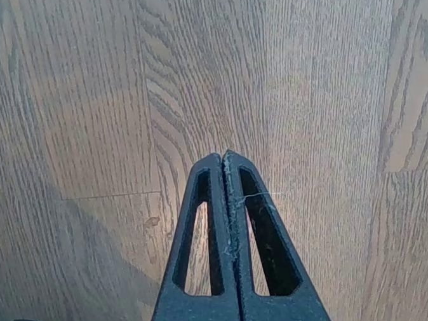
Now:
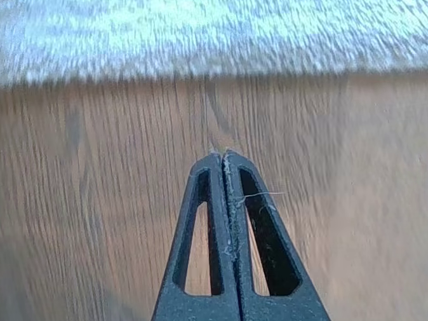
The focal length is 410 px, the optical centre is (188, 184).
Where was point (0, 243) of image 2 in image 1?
out of view
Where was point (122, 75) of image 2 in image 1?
out of view
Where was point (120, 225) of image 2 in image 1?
[56, 109]
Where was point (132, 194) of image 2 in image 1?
[65, 72]
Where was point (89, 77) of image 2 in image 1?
out of view
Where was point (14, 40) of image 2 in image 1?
out of view
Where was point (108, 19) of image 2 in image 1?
out of view
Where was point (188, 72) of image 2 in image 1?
out of view
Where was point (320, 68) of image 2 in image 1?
out of view
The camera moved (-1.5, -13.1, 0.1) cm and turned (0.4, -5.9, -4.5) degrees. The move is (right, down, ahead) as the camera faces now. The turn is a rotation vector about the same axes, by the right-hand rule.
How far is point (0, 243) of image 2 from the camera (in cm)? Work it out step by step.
In image 1: out of view, so can't triangulate
Depth ≈ 48.2 cm
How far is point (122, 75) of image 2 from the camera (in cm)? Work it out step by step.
In image 1: out of view, so can't triangulate
Depth ≈ 37.6 cm
